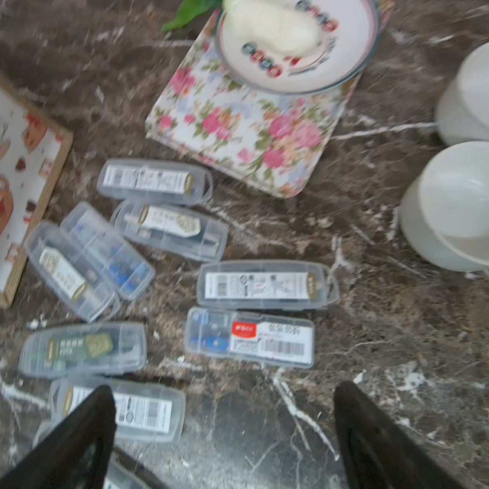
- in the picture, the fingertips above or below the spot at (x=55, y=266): below
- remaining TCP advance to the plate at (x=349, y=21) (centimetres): 35.6
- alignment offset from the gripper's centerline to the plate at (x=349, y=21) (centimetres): 15.1 to the right, 16.6 up
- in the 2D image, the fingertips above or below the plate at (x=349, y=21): below
